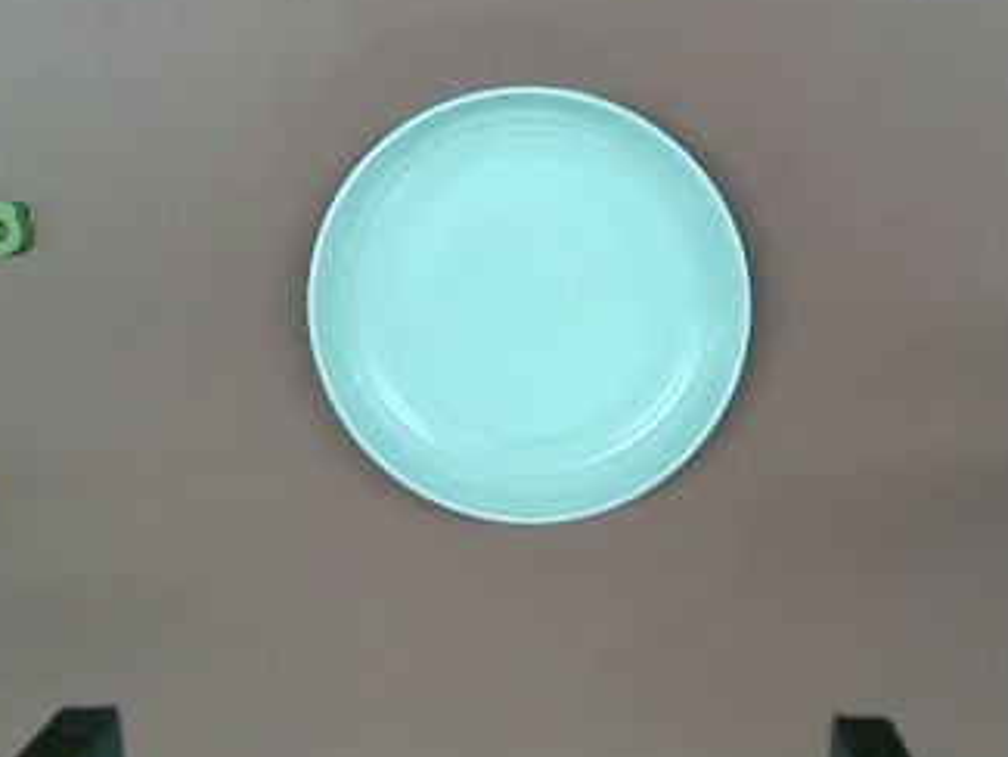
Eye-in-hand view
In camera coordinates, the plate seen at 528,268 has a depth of 21.9 inches.
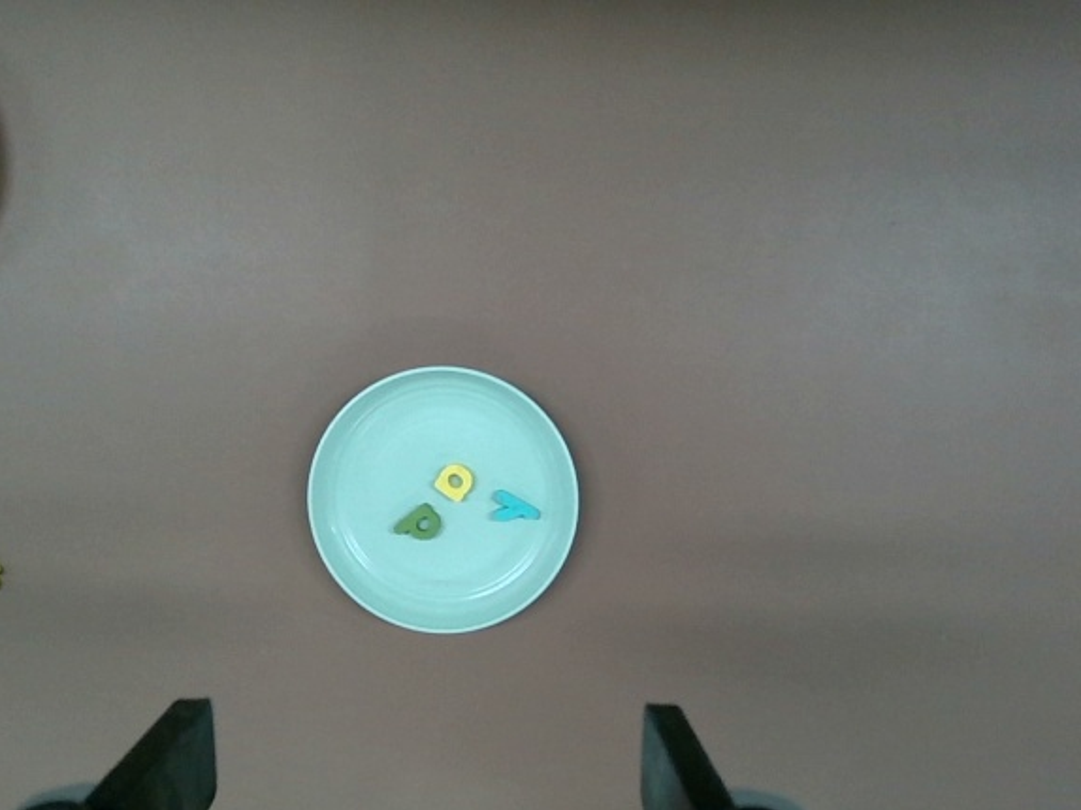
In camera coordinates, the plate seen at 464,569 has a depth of 22.0 inches.
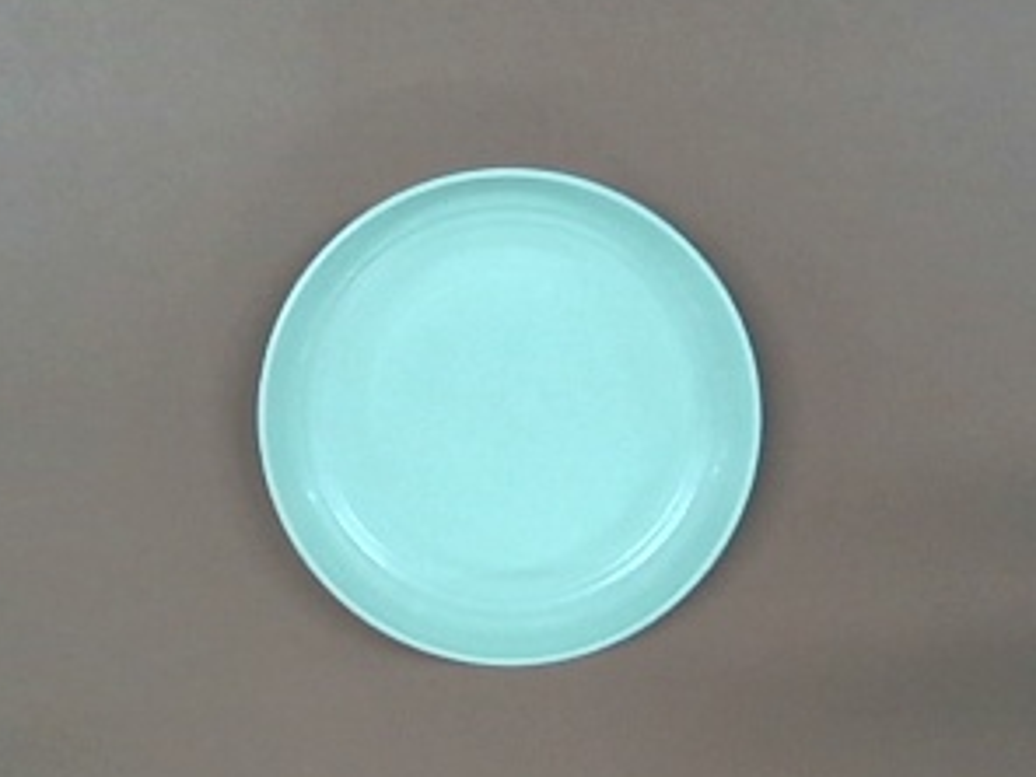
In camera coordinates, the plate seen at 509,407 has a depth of 21.8 inches.
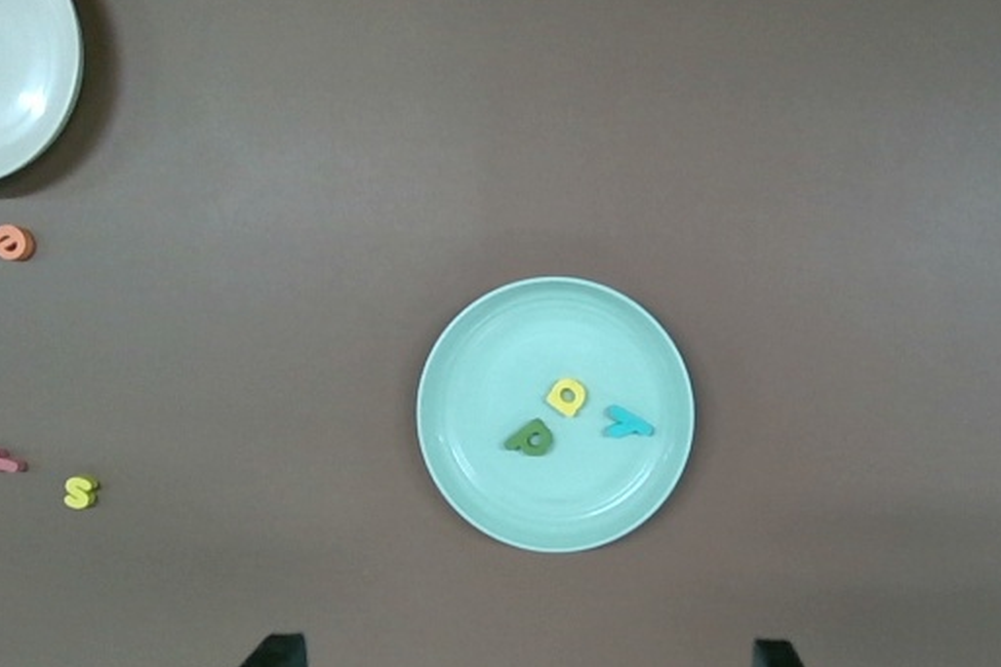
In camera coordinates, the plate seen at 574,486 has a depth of 22.2 inches.
